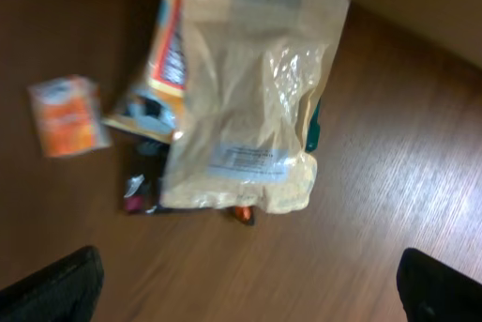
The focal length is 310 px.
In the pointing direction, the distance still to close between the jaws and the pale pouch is 11 inches.
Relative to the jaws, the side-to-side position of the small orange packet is 8 inches to the left.
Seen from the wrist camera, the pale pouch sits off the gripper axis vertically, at 2 inches up.
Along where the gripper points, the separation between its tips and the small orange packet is 10 inches.
